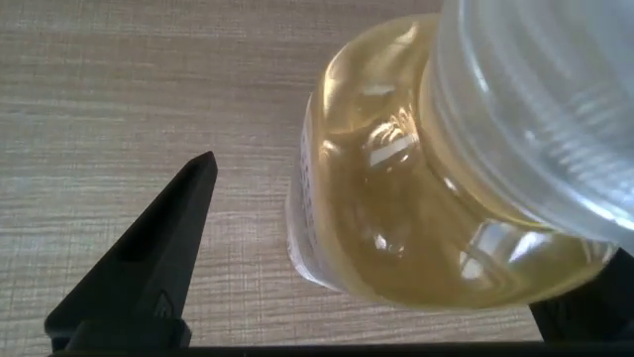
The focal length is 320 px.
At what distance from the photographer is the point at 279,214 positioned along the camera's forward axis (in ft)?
0.65

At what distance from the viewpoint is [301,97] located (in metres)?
0.23
